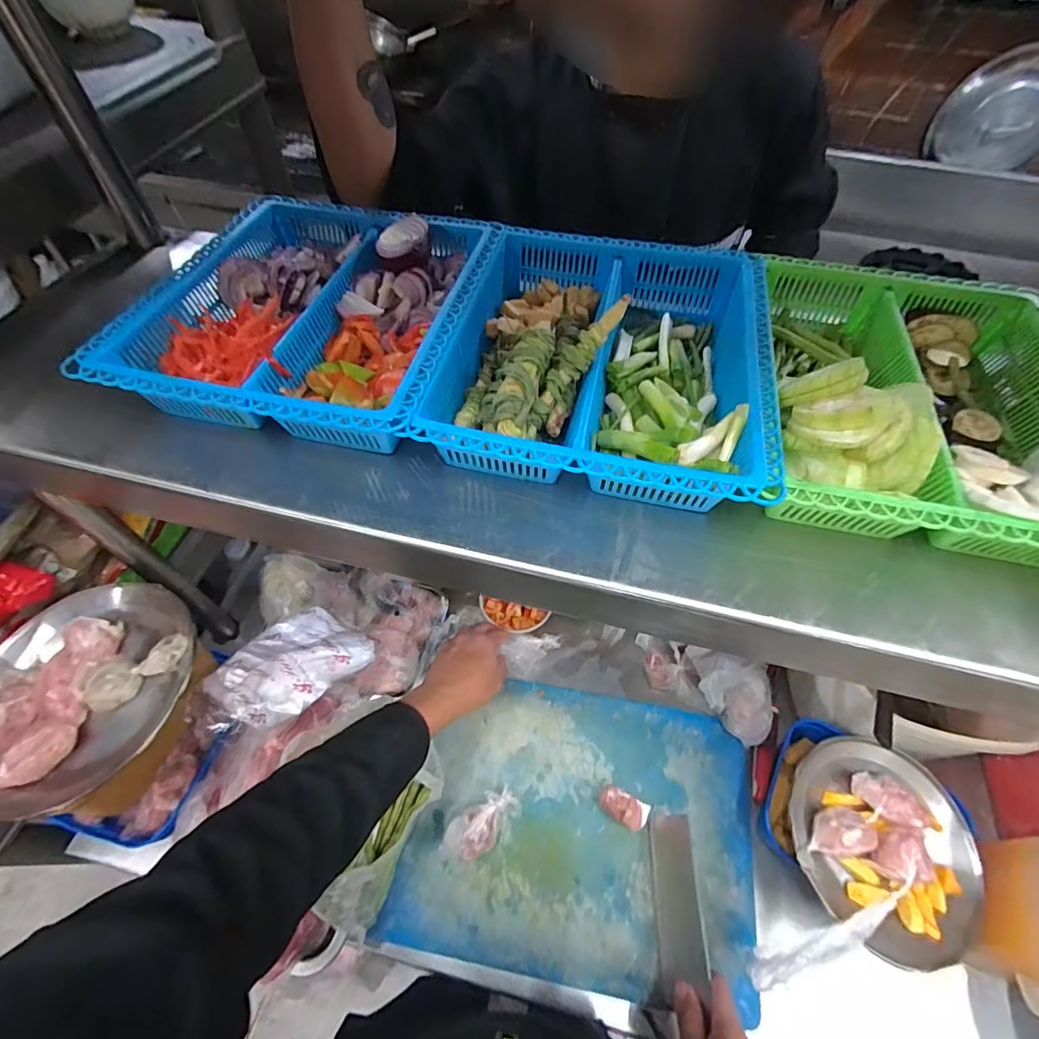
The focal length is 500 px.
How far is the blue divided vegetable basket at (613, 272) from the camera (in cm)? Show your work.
Edge pixels: (410, 418), (779, 418)
Real size ~ 26.8 cm
Apparent size = 779 - 410 = 369 px
Distance from the camera = focal length * real size / apparent size = 500 * 26.8 / 369 = 36.3 cm
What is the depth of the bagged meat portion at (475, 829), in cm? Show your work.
Edge pixels: (448, 853), (515, 797)
Real size ~ 10.1 cm
Apparent size = sqrt((515 - 448)**2 + (853 - 797)**2) = 87 px
Distance from the camera = focal length * real size / apparent size = 500 * 10.1 / 87 = 58.0 cm
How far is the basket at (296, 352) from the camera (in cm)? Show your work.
Edge pixels: (64, 360), (405, 424)
Real size ~ 27.0 cm
Apparent size = sqrt((405 - 64)**2 + (424 - 360)**2) = 347 px
Distance from the camera = focal length * real size / apparent size = 500 * 27.0 / 347 = 38.9 cm
